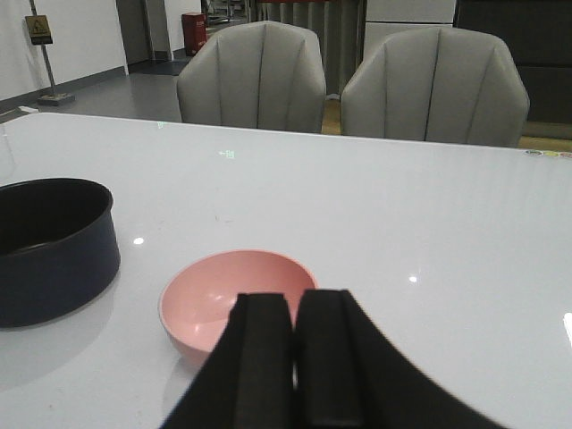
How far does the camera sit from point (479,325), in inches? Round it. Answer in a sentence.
Measured from the camera, point (479,325) is 16 inches away.

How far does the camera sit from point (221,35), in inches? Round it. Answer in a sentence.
Measured from the camera, point (221,35) is 53 inches away.

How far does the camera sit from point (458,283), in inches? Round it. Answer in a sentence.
Measured from the camera, point (458,283) is 19 inches away.

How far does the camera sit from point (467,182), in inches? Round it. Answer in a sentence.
Measured from the camera, point (467,182) is 27 inches away.

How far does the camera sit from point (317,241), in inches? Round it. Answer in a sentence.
Measured from the camera, point (317,241) is 22 inches away.

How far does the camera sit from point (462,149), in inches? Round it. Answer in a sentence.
Measured from the camera, point (462,149) is 32 inches away.

